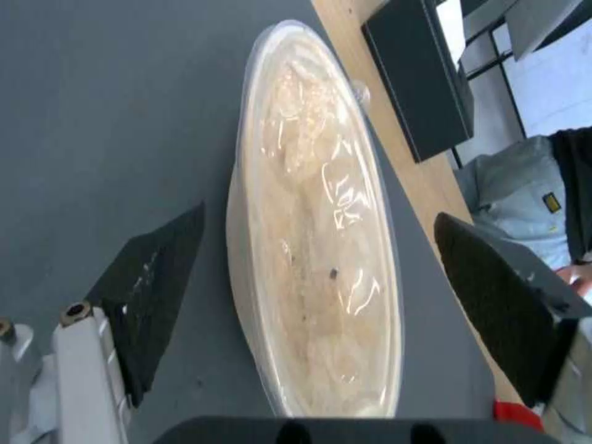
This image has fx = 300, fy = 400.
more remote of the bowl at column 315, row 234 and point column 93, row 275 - The bowl at column 315, row 234
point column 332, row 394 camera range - 8 inches
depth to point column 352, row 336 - 9 inches
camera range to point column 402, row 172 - 18 inches
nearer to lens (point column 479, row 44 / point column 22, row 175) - Point column 22, row 175
